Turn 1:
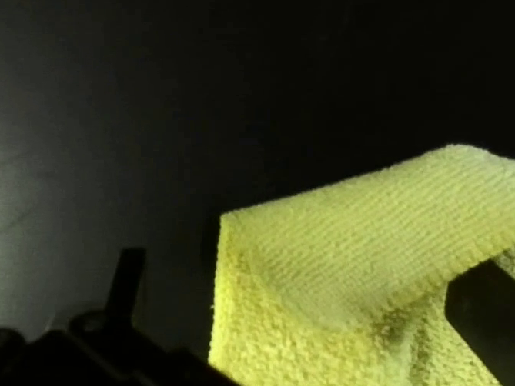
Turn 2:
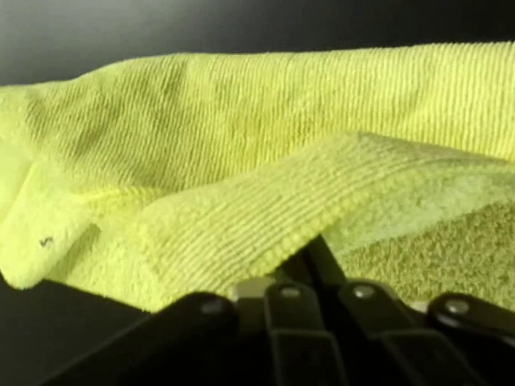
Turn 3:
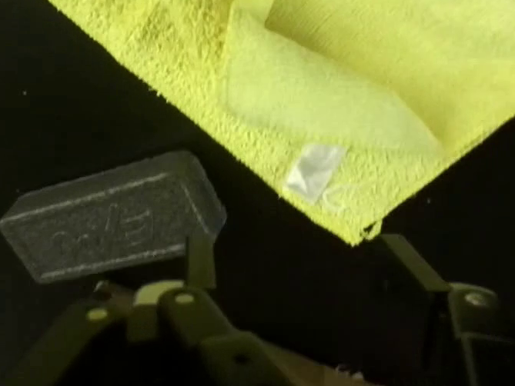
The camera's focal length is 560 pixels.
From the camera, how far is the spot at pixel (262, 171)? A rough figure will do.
29 centimeters
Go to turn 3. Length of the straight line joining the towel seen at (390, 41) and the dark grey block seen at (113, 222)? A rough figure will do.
17 centimeters
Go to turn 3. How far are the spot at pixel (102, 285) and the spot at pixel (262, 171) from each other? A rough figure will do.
14 centimeters
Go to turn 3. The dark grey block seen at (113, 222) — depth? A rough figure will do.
31 centimeters
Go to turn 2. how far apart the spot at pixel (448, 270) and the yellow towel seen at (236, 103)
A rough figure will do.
10 centimeters
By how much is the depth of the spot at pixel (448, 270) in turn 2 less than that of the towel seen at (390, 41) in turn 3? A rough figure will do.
5 centimeters
